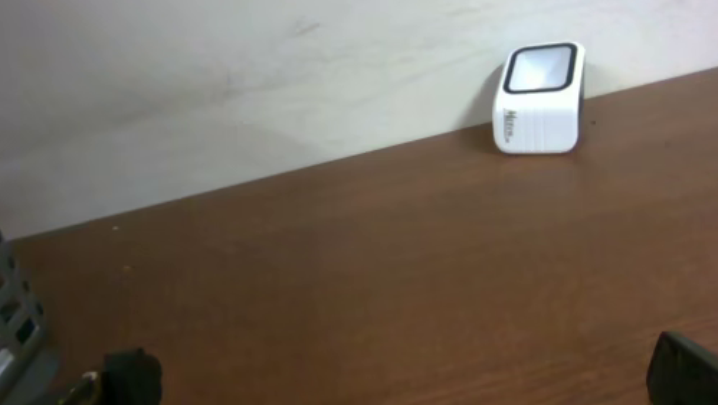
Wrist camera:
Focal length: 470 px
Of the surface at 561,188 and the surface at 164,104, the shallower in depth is the surface at 561,188.
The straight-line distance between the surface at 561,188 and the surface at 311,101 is 33 centimetres.
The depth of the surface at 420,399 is 29 centimetres.
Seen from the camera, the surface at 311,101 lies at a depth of 61 centimetres.
